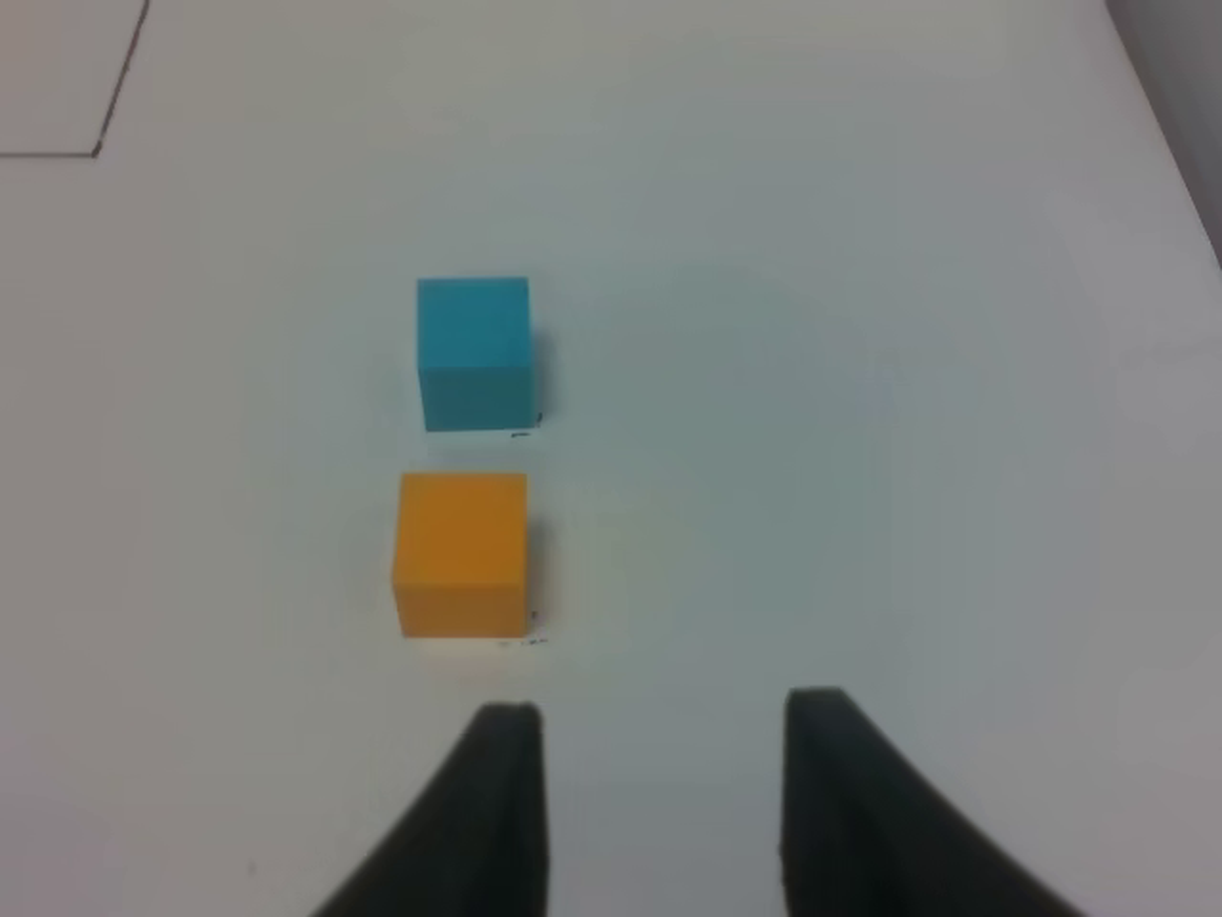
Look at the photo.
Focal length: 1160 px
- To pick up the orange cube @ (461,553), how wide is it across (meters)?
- 0.040 m
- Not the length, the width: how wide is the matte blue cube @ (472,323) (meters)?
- 0.039 m
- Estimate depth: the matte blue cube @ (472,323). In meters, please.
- 0.414 m
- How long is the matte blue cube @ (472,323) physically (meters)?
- 0.055 m
